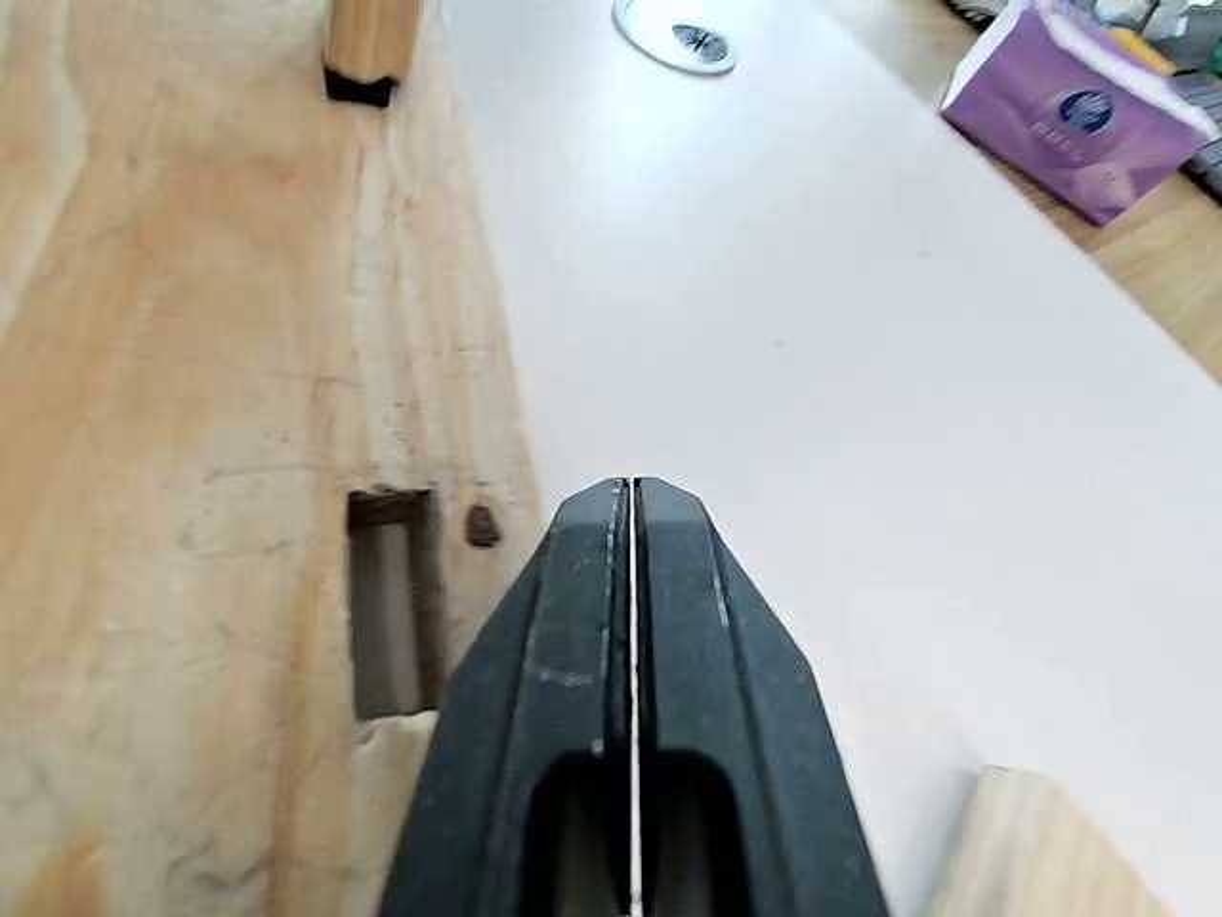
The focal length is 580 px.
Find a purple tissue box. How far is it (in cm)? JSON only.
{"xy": [1051, 94], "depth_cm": 31.3}
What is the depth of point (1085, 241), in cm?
34.5
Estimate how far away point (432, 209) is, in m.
0.154
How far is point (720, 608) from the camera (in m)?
0.066
